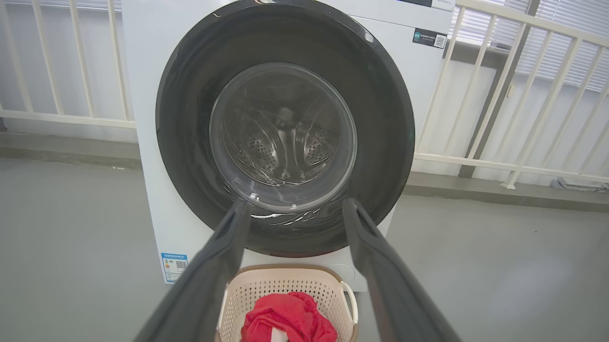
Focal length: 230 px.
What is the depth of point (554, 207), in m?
1.59
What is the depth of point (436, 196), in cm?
153.6
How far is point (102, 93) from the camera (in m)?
1.40
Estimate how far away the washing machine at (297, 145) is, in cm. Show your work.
Actual size ≈ 55.5 cm
Edge pixels: (139, 145), (413, 145)
Apparent size = 413 - 139 = 274 px
Distance = focal length · actual size / apparent size = 230 · 55.5 / 274 = 46.6 cm
